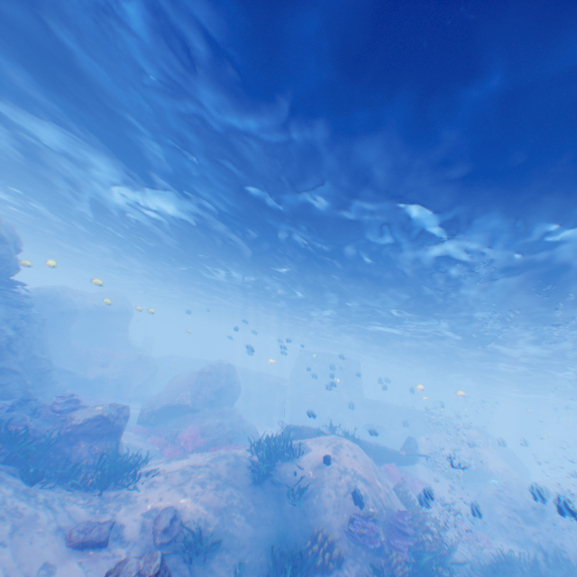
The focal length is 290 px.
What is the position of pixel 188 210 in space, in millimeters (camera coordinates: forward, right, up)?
(15109, -5217, 4084)

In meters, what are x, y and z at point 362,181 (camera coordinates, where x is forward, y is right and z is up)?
(9.84, 2.54, 3.65)

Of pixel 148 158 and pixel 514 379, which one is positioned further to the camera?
pixel 514 379

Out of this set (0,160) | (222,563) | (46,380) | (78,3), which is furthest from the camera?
(46,380)

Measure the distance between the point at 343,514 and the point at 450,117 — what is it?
13.5m

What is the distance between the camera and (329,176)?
10.0 metres

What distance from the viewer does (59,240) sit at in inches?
1091

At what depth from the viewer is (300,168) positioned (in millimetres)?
10000

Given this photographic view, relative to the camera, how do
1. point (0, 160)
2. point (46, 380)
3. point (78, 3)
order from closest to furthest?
point (78, 3) → point (0, 160) → point (46, 380)

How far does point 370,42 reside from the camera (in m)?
5.98

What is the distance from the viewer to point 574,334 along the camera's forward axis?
17453 millimetres

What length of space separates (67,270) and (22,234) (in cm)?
1593

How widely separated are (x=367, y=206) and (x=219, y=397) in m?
20.8

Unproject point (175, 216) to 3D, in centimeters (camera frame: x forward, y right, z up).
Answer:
(1623, -637, 403)

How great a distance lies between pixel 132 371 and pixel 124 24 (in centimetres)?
2957

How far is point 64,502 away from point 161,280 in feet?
86.2

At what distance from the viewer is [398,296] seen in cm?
1884

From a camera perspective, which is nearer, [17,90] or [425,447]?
[17,90]

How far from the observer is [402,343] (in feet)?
103

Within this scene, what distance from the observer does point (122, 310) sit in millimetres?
32125

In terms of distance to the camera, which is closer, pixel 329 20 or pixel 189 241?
pixel 329 20

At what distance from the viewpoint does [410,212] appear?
10.7m

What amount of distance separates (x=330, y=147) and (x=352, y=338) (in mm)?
30219
